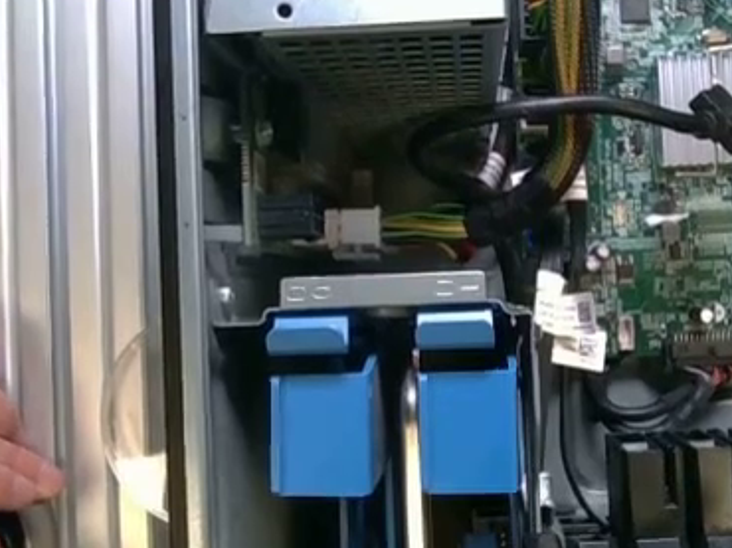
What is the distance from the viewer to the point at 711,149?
0.947 feet

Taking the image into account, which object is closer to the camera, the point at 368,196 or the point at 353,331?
the point at 353,331

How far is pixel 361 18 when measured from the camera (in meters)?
0.163

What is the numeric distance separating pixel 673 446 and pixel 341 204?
0.129 m

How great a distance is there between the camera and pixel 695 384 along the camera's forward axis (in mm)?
285

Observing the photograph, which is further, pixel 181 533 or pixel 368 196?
pixel 368 196

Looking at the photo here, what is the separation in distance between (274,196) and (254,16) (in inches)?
1.71

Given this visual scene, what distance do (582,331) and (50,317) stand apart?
0.774 ft

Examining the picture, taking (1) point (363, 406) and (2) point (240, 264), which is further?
(2) point (240, 264)

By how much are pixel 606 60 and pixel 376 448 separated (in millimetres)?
198

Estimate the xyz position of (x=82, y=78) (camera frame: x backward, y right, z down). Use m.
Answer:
(-0.358, -0.125, -0.087)

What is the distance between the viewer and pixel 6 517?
33.0 cm

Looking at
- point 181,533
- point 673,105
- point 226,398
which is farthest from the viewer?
point 673,105

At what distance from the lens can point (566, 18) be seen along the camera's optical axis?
0.223 m

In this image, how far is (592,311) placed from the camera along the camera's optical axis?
24.2cm

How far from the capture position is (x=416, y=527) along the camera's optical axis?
176 millimetres

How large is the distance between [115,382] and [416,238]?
0.586ft

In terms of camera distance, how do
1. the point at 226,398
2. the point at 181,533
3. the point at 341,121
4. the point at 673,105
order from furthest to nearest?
the point at 673,105 > the point at 341,121 > the point at 226,398 > the point at 181,533

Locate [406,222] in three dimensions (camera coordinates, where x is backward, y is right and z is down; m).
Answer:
(-0.236, 0.013, -0.016)

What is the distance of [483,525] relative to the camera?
172mm

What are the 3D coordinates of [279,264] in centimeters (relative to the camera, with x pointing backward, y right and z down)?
(-21.1, -2.2, -0.3)

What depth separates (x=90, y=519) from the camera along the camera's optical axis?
1.156ft

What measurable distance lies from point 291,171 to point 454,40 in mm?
57
